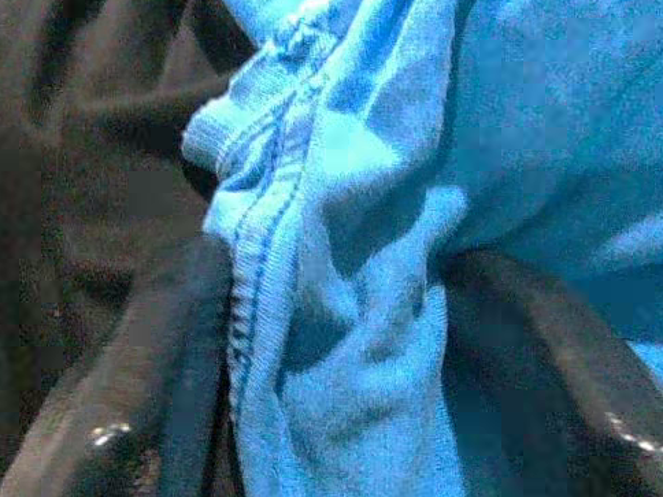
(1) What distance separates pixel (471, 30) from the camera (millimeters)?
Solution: 81 mm.
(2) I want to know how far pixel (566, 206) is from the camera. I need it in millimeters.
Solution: The depth is 92 mm.
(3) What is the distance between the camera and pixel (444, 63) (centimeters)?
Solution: Approximately 8.2 cm.
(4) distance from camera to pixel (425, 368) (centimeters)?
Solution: I'd estimate 9.1 cm.
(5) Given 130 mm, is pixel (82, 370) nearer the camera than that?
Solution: yes
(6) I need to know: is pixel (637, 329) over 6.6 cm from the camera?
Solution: yes
